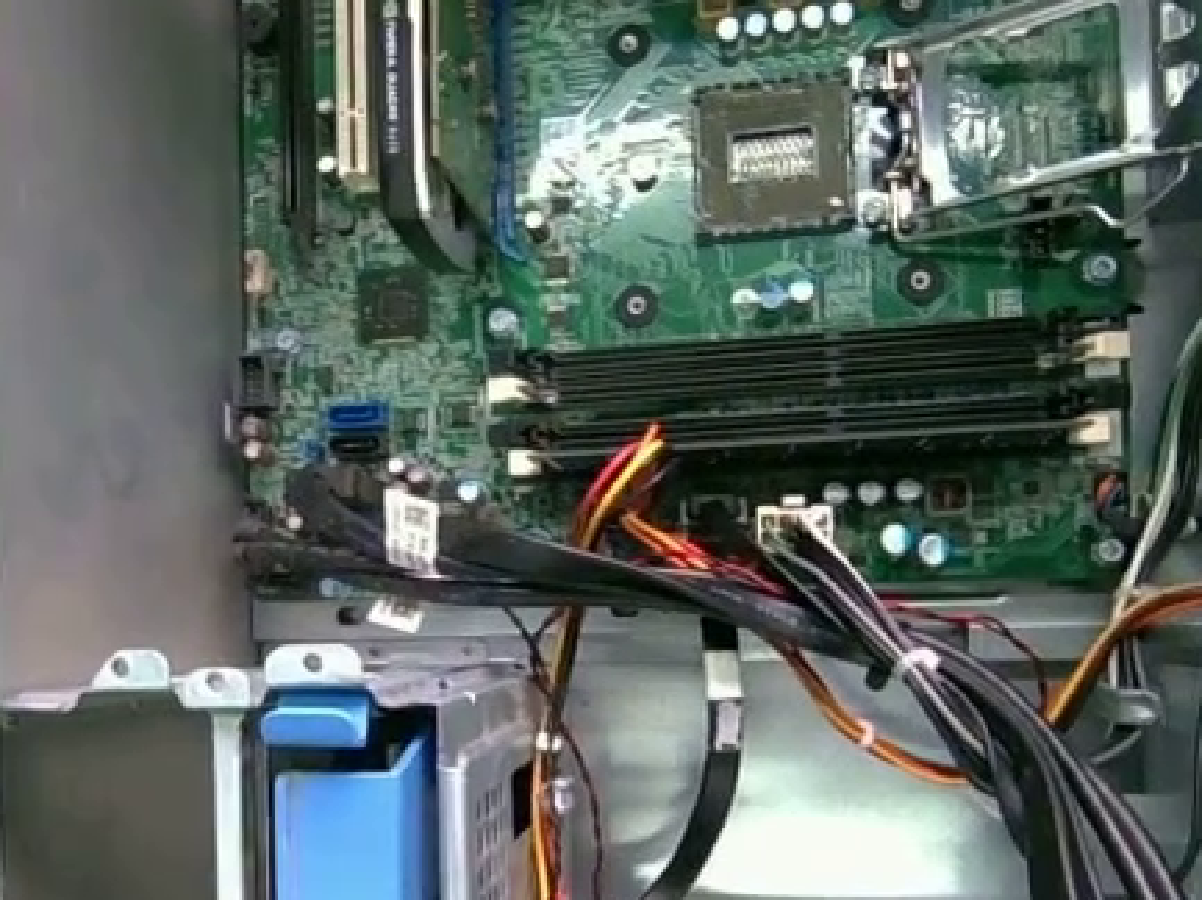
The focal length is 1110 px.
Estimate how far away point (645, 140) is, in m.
0.308
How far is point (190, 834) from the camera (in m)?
0.305
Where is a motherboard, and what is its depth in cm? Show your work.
Position in the image: (581, 190)
Endpoints: (245, 265), (1131, 265)
Apparent span = 1131 - 245 = 886 px
Actual span: about 24.4 cm
Distance = focal length * actual span / apparent span = 1110 * 24.4 / 886 = 30.6 cm
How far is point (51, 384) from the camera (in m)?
0.245
